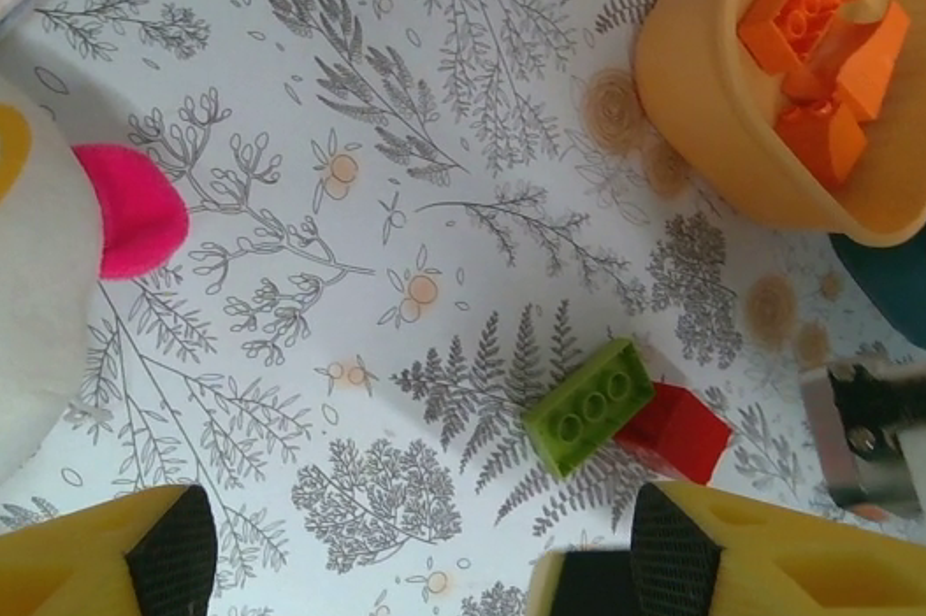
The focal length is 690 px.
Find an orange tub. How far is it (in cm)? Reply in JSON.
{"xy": [710, 100], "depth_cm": 27.9}
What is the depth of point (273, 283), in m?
0.251
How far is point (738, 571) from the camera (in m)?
0.066
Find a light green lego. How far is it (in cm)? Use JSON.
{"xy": [601, 395], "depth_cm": 30.2}
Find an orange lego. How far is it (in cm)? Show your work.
Pixel: (823, 136)
Edges: (801, 108), (852, 165)
Span in pixels = sqrt((852 - 801)^2 + (165 - 108)^2) = 76 px
True span: about 3.9 cm
Distance from the camera = focal length * true span / span in pixels = 690 * 3.9 / 76 = 35.4 cm
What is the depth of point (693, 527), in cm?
7.5
